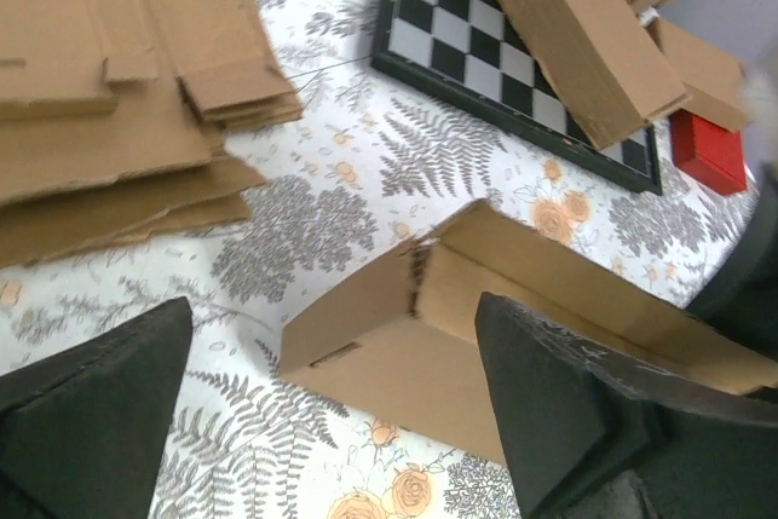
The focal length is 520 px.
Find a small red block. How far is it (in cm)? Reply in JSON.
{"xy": [707, 145], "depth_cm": 55.4}
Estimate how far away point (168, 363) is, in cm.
12.9
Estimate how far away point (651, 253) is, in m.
0.489
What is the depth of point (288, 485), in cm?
28.4
